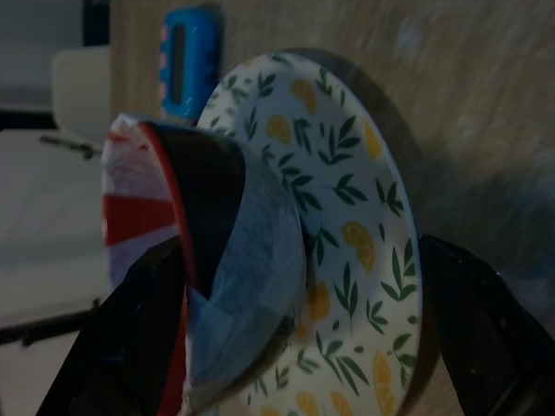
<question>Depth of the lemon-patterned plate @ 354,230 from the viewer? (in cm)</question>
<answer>about 14.2 centimetres</answer>
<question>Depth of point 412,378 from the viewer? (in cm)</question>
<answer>about 12.3 centimetres</answer>
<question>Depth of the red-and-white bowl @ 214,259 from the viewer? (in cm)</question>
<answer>about 10.9 centimetres</answer>
